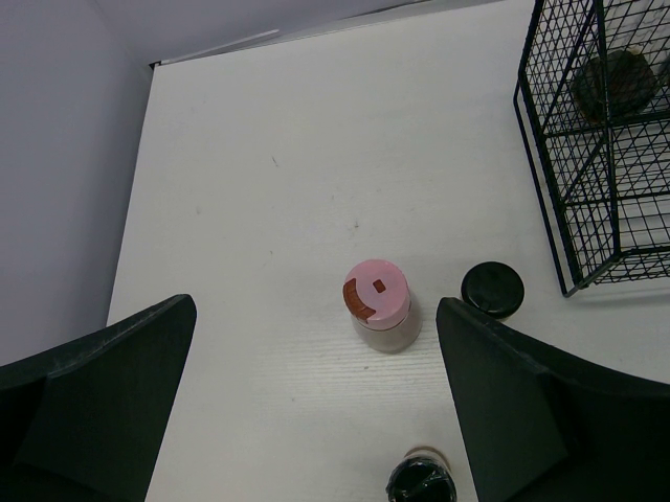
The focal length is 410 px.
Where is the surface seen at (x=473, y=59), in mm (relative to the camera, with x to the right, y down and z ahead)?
(166, -230, 470)

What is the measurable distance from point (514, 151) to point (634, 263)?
0.501 ft

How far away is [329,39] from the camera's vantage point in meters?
0.532

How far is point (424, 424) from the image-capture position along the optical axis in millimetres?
350

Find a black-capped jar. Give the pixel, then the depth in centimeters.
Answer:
(492,288), 27.6 centimeters

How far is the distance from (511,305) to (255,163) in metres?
0.334

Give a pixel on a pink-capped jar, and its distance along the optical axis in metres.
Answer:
(377,303), 0.288 metres

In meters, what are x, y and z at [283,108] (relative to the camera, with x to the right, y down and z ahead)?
(-0.059, -0.186, 0.508)

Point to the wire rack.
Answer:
(555, 209)

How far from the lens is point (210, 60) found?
0.568 m

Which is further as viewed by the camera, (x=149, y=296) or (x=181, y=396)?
(x=149, y=296)

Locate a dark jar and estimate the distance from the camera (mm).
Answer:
[618,86], 345 mm

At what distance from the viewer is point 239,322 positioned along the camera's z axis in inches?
16.57

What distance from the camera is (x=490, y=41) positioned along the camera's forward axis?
47.4 cm

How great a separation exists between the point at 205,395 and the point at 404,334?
0.670 ft

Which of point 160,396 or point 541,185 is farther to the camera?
point 541,185

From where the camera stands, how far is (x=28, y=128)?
0.416m

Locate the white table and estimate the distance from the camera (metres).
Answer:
(262, 188), 0.472 metres

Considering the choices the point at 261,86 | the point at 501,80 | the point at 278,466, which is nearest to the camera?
the point at 278,466

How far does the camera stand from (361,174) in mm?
450

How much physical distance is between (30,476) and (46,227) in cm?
44.4

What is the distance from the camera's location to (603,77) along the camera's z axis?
9.96 inches
